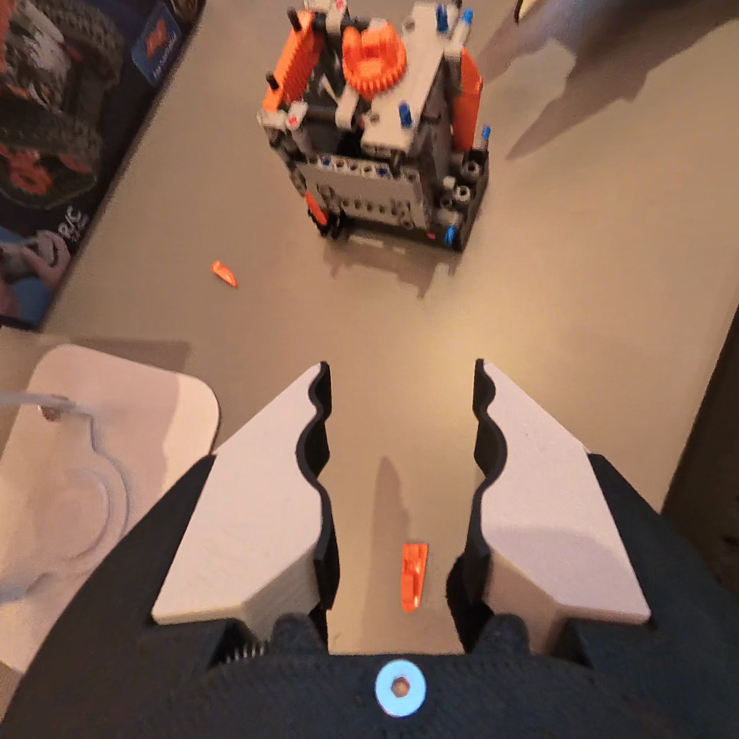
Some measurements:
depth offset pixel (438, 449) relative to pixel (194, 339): -7 cm
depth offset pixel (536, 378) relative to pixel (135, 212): -12 cm
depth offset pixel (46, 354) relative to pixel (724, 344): 13 cm
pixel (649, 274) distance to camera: 23 cm
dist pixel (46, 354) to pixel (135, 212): 13 cm
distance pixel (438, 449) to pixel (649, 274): 16 cm
